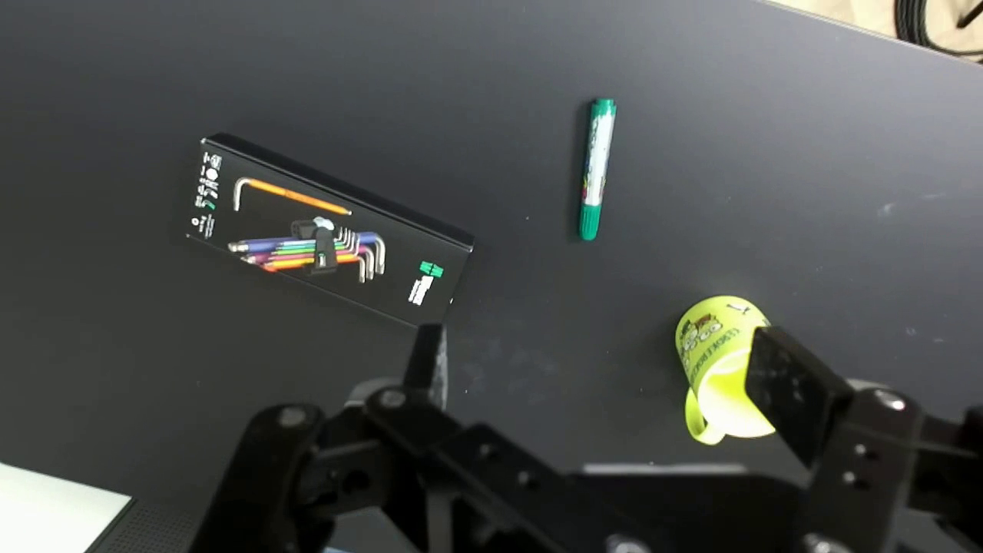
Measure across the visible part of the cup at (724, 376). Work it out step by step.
Physical size ≈ 12.4 cm
Opposite edges: (720, 295), (727, 435)
Size in the image = √((727 - 720)² + (435 - 295)²) = 140 px
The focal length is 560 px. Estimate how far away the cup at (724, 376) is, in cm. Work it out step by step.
Distance = focal length · physical size / size in the image = 560 · 12.4 / 140 = 49.6 cm
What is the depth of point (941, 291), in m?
0.506
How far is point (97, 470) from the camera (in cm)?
67.6
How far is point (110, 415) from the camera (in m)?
0.639
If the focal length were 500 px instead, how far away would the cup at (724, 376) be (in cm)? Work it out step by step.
Distance = focal length · physical size / size in the image = 500 · 12.4 / 140 = 44.3 cm
